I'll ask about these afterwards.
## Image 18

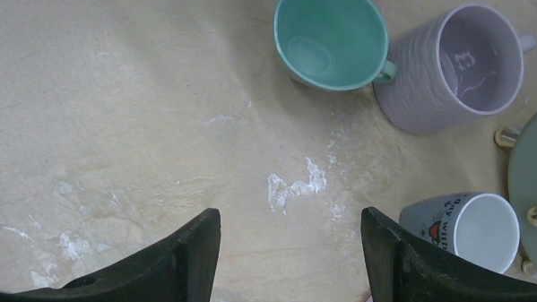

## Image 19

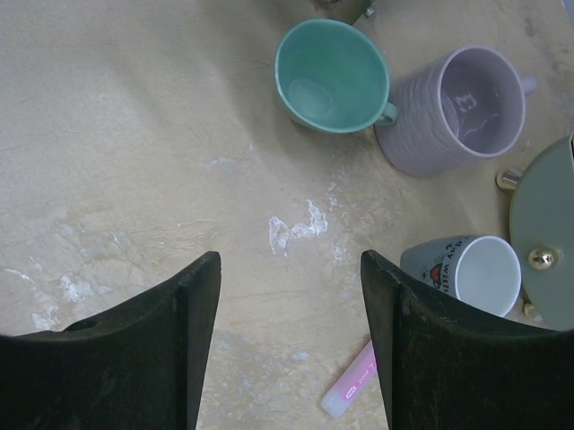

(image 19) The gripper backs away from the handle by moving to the left.
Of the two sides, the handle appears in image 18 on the right.
